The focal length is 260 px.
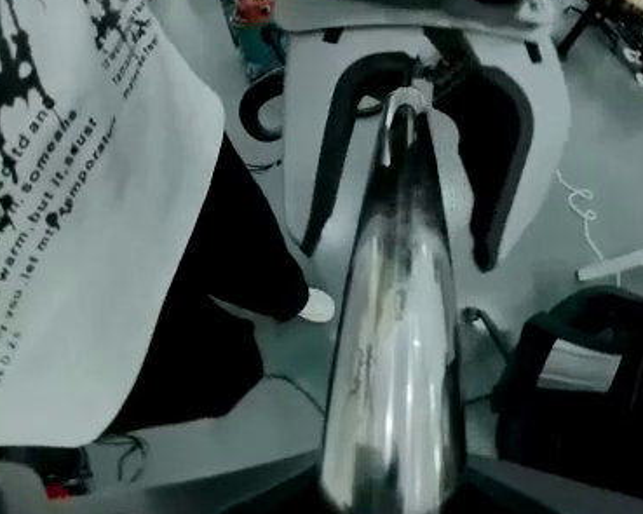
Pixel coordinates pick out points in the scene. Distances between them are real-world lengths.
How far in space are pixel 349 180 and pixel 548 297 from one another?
3.340ft

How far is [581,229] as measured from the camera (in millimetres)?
909

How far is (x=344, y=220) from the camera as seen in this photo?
1.142m

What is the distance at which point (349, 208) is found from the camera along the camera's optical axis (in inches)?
46.22

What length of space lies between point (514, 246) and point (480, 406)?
705mm

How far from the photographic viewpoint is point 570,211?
948mm

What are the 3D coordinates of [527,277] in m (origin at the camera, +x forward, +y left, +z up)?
(0.891, -0.851, -0.051)

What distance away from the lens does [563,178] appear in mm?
1011

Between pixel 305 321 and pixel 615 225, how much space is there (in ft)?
5.476

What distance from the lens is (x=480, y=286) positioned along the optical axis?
3.022 ft

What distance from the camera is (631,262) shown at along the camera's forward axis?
0.553 meters

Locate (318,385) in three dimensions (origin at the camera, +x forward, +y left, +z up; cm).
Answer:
(92.8, 3.0, -48.2)

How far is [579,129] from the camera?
3.617 ft

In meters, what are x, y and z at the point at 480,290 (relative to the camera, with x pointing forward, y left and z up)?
(0.916, -0.625, -0.112)

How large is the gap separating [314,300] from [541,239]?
1.038 metres

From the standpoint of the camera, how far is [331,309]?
101.7 centimetres
